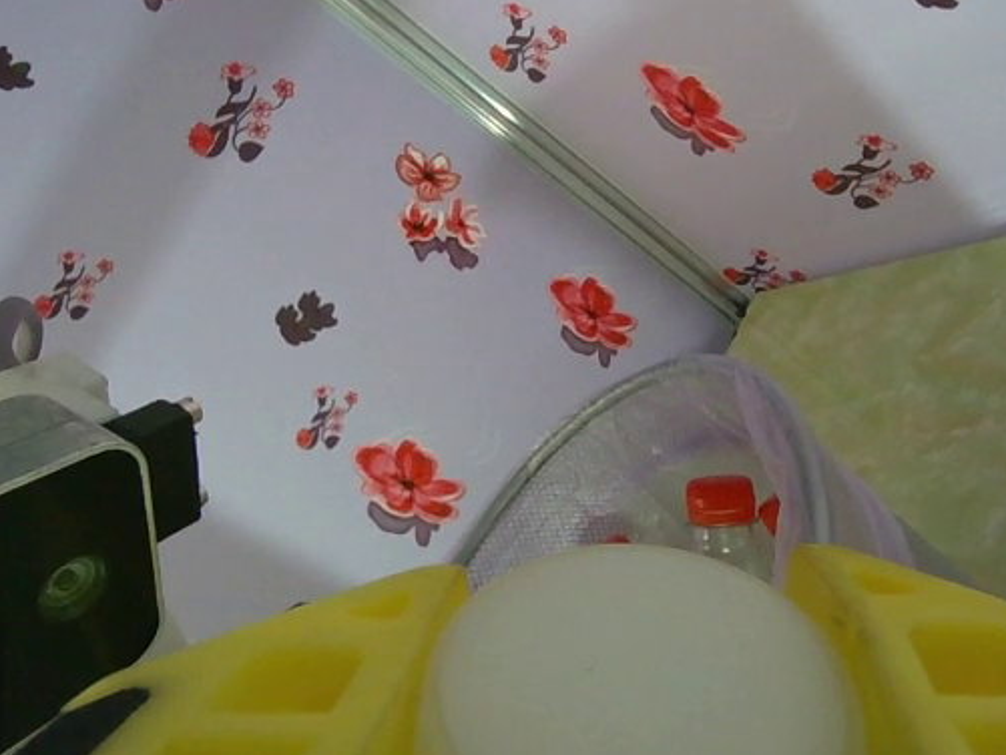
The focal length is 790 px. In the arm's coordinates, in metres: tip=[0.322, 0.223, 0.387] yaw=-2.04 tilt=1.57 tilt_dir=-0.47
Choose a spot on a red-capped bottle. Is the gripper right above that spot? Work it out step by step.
Red-capped bottle: pixel (721, 507)
Where the gripper would land: below the image
Gap right in the image ≈ -0.087 m
Gap up in the image ≈ 0.199 m
Image right, in the arm's axes = (cos(yaw), sin(yaw)) = (cos(-2.04), sin(-2.04)) = (-0.452, -0.892)
Image up, in the arm's axes = (-sin(yaw), cos(yaw)) = (0.892, -0.452)
Move = gap right · image right + gap up · image up = -0.087 · (-0.452, -0.892) + 0.199 · (0.892, -0.452) = (0.217, -0.012) m
Goal = tip + move = (0.322, 0.223) + (0.217, -0.012) = (0.539, 0.211) m
Distance to move = √(0.217² + (-0.012)²) = 0.217 m
Lined up (within 0.02 m)? 0.217 ≥ 0.02, so no
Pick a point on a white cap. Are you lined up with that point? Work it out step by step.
White cap: pixel (637, 637)
Where the gripper would land: below the image
Gap right in the image ≈ 0.008 m
Gap up in the image ≈ -0.016 m, ignoring height (the point only appears above the landing spot because of the viewpoint)
Image right, in the arm's axes = (cos(yaw), sin(yaw)) = (cos(-2.04), sin(-2.04)) = (-0.452, -0.892)
Image up, in the arm's axes = (-sin(yaw), cos(yaw)) = (0.892, -0.452)
Move = gap right · image right + gap up · image up = 0.008 · (-0.452, -0.892) + (-0.016) · (0.892, -0.452) = (-0.018, 0.000) m
Goal = tip + move = (0.322, 0.223) + (-0.018, 0.000) = (0.304, 0.223) m
Distance to move = √((-0.018)² + 0.000²) = 0.018 m
Lined up (within 0.02 m)? 0.018 < 0.02, so yes
